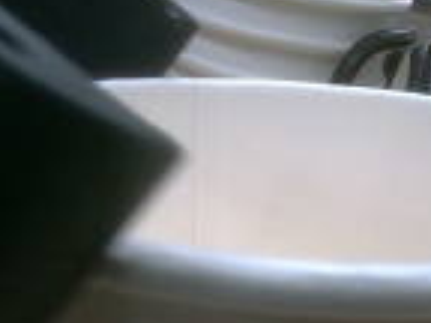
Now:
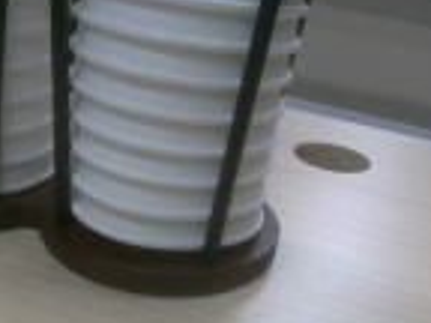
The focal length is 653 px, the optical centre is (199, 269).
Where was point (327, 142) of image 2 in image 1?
out of view
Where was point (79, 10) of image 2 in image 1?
hidden
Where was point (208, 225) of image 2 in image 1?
out of view
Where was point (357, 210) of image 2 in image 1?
out of view
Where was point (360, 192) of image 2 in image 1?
out of view
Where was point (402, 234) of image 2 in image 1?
out of view
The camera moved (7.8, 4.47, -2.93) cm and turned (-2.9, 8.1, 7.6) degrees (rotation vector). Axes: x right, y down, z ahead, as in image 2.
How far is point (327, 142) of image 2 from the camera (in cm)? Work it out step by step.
Match in image 1: out of view, so can't triangulate
Estimated depth ≈ 43.8 cm
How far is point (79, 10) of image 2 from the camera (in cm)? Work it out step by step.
Match in image 1: hidden, so can't triangulate
Estimated depth ≈ 22.9 cm
